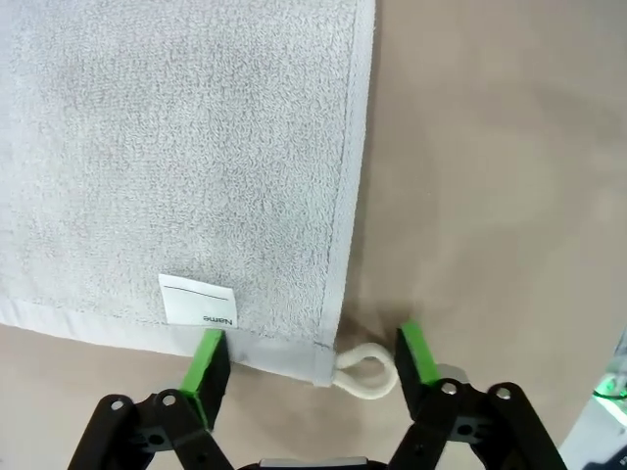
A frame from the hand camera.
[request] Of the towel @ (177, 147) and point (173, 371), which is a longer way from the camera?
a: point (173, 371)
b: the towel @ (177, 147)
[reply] a
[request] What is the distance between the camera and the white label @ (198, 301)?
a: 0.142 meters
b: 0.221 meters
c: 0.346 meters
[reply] a
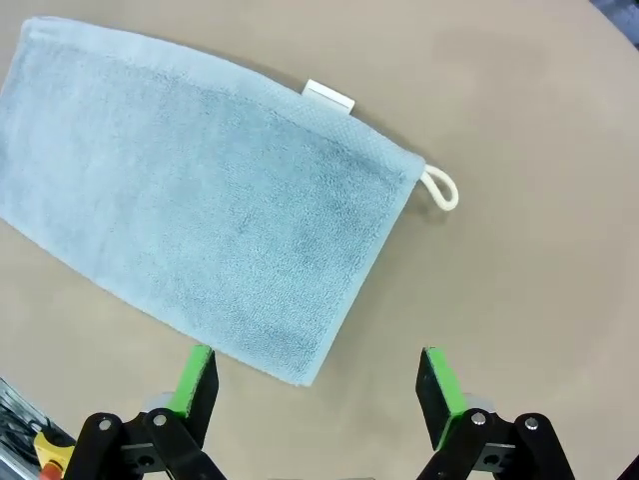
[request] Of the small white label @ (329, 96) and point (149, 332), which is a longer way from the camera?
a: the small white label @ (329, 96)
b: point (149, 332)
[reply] b
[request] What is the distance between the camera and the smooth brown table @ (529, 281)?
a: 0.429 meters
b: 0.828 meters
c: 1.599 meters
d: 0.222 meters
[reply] d
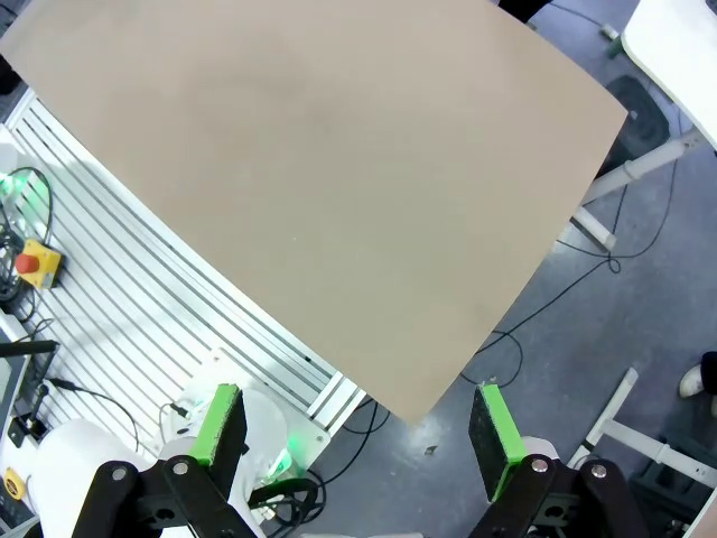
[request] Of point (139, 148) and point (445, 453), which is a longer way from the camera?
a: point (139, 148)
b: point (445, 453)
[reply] b
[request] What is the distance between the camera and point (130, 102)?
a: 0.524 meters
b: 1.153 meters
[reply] a
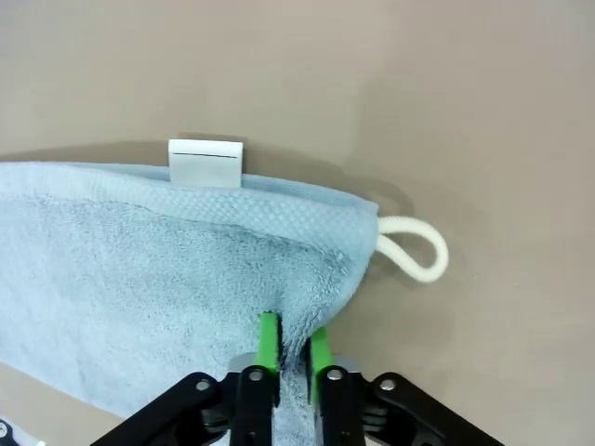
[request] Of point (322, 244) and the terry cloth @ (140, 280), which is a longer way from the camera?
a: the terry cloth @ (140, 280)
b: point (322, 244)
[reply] a
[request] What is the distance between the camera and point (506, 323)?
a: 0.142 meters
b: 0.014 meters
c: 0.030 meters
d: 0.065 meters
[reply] a
